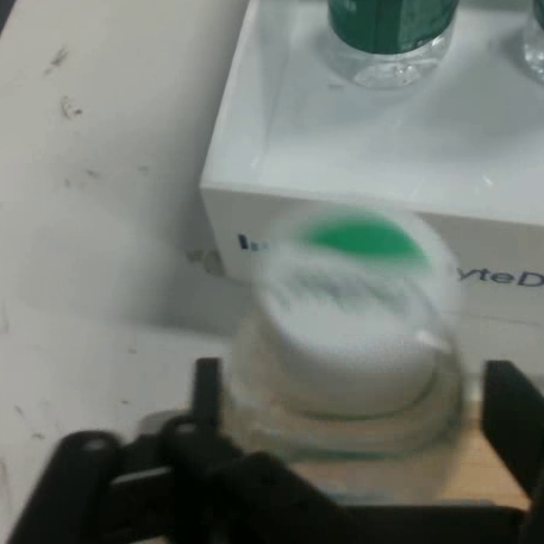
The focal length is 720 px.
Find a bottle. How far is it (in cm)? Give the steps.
Pixel: (392, 19)
Opposite edges: (329, 30), (451, 30)
Span in pixels = 451 - 329 = 122 px
Actual span ~ 5.6 cm
Depth = focal length * actual span / span in pixels = 720 * 5.6 / 122 = 33.0 cm
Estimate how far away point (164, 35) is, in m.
0.398
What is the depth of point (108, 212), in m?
0.352
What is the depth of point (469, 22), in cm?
37.1
